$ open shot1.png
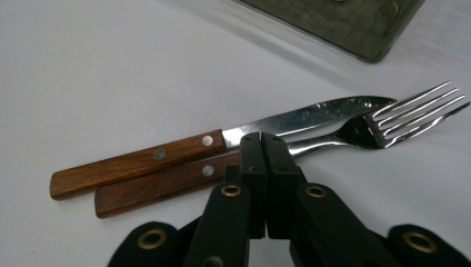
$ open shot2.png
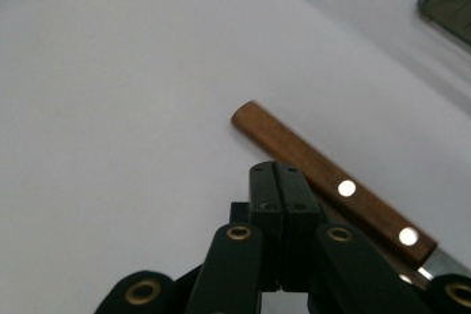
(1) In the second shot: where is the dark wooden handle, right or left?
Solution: right
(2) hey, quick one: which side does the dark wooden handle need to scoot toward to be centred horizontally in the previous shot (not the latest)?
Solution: right
